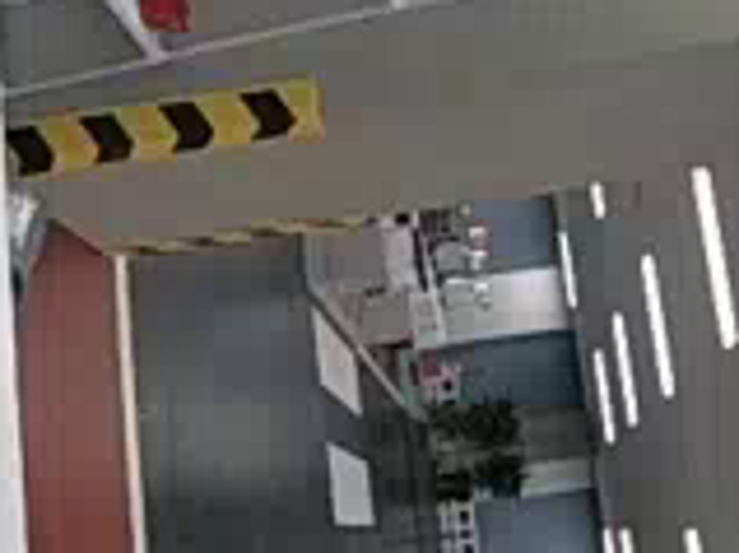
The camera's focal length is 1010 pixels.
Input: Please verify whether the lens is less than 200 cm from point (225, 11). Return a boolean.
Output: false
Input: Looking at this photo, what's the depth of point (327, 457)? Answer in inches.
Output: Around 266.4 in.
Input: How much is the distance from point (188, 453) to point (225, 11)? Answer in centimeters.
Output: Just about 202.4 cm.
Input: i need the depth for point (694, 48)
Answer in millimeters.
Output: 2231 mm from the camera.
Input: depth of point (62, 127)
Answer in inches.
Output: It's 94.0 in away.
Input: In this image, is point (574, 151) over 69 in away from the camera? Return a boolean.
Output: true
